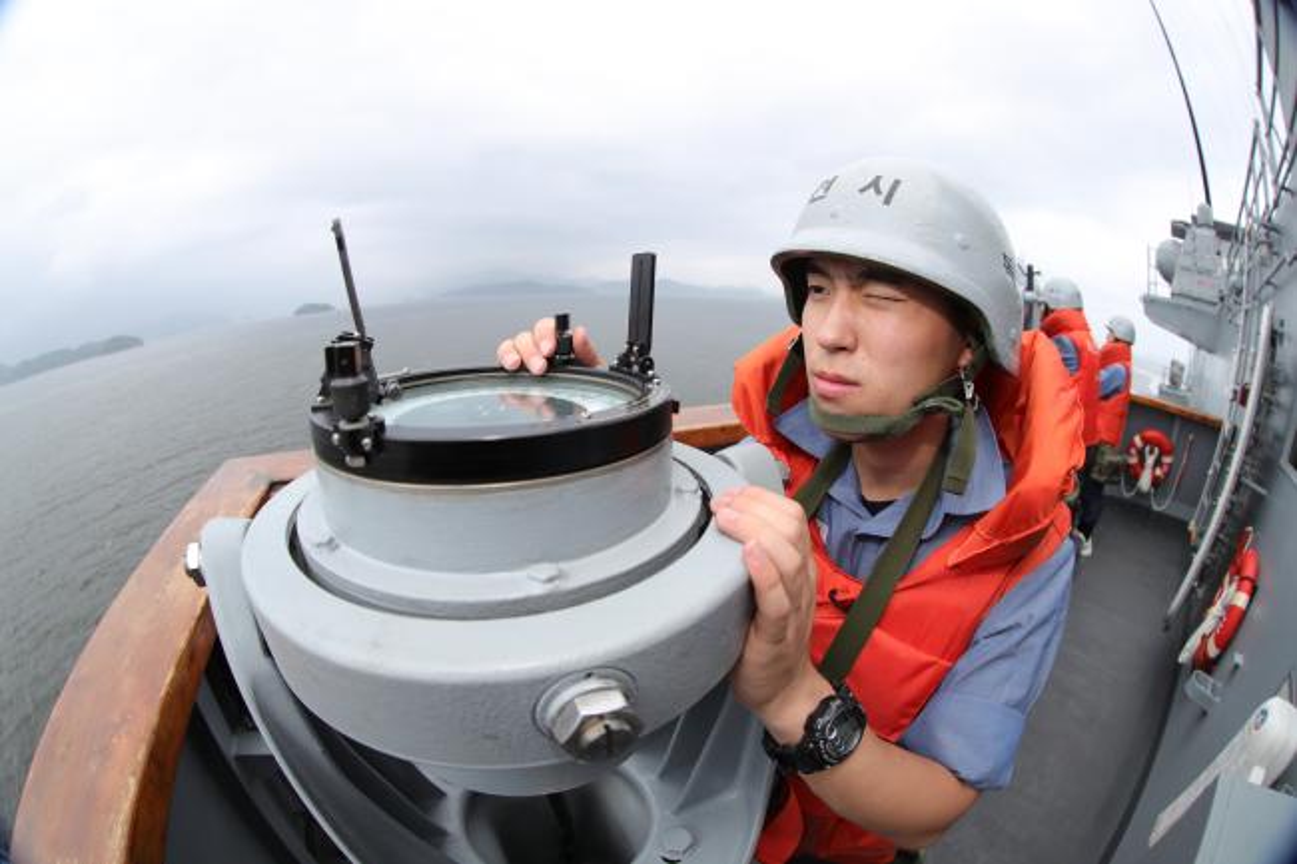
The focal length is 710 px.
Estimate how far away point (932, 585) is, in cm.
63.7
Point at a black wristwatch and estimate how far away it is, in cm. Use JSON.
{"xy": [823, 735], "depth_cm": 49.7}
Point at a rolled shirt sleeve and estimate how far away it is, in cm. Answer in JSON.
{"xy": [998, 679], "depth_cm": 58.5}
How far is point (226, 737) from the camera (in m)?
0.697
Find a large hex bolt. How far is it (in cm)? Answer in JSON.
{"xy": [591, 717], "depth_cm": 32.9}
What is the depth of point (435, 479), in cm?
36.7
